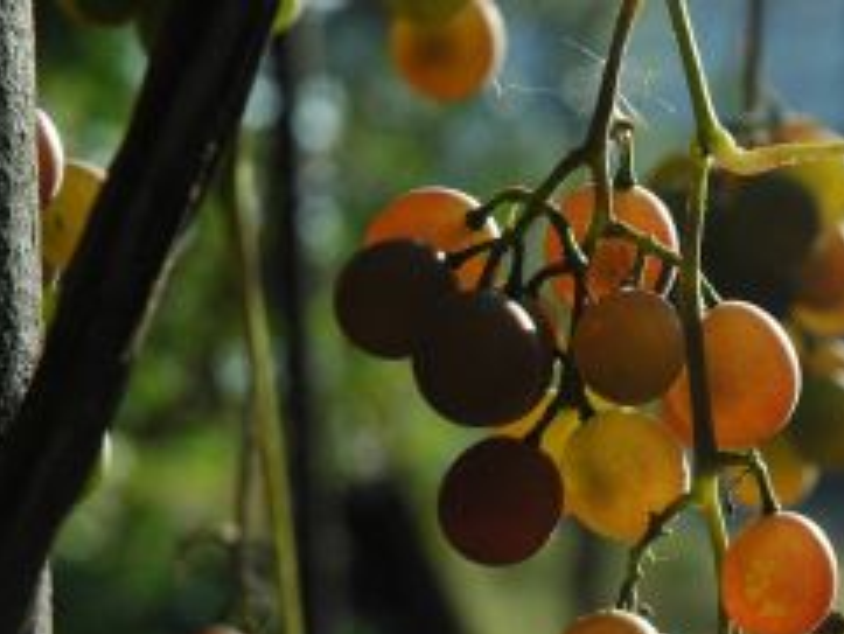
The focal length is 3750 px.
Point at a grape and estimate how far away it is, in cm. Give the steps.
Location: (740, 376)
Endpoints: (723, 446), (758, 309)
Size in the image = sqrt((758 - 723)**2 + (446 - 309)**2) = 141 px
True size ~ 1.8 cm
Depth = focal length * true size / size in the image = 3750 * 1.8 / 141 = 47.9 cm
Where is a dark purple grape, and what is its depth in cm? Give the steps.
Location: (481, 359)
Endpoints: (460, 292), (502, 422)
Size in the image = sqrt((502 - 460)**2 + (422 - 292)**2) = 137 px
True size ~ 1.7 cm
Depth = focal length * true size / size in the image = 3750 * 1.7 / 137 = 46.5 cm
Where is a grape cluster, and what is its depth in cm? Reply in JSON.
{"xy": [628, 474], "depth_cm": 48.8}
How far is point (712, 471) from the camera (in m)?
0.47
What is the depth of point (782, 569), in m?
0.47
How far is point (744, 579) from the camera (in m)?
0.48
